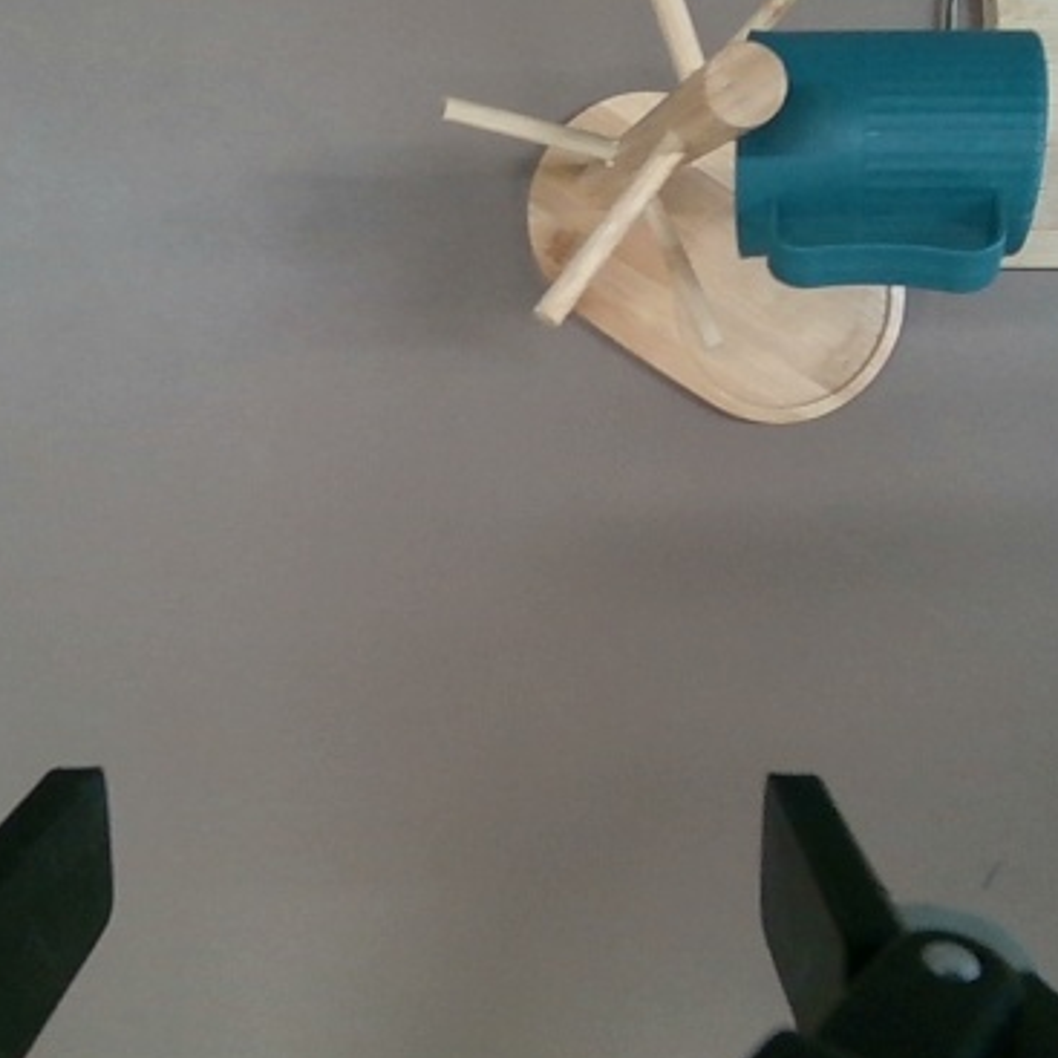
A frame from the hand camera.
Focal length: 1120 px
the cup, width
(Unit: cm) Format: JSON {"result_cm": 9.4}
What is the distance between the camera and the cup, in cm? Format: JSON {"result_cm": 35.4}
